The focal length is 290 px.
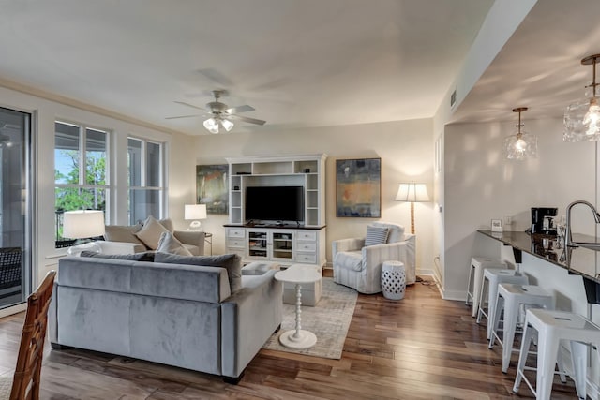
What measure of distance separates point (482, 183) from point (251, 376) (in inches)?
129

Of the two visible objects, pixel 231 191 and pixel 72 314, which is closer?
pixel 72 314

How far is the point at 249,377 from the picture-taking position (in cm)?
214

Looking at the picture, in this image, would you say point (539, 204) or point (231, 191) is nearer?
point (539, 204)

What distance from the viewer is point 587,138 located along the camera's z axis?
196 centimetres

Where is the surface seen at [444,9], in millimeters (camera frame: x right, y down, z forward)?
(1000, -1314, 2018)

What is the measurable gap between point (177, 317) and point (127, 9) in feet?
7.18

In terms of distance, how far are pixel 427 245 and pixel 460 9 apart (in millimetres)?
3630

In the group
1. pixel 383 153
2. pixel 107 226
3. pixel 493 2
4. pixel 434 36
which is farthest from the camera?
pixel 383 153

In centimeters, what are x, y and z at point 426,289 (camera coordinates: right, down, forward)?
(177, 126, 410)

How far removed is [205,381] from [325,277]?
2.82m

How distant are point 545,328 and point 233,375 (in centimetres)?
194

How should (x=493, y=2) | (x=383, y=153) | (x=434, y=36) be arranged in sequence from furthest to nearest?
1. (x=383, y=153)
2. (x=434, y=36)
3. (x=493, y=2)

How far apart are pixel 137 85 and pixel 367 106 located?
9.74 ft

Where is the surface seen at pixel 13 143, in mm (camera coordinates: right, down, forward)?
(-3298, -648, 3365)

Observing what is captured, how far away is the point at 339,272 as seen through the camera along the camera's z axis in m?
4.27

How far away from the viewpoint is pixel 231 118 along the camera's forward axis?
394cm

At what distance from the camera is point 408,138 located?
16.0ft

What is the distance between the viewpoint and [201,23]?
7.19 feet

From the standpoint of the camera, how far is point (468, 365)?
2.27 metres

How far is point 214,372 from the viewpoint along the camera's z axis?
6.75 ft

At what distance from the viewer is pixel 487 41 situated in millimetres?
2029

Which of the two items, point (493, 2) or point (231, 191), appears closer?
point (493, 2)
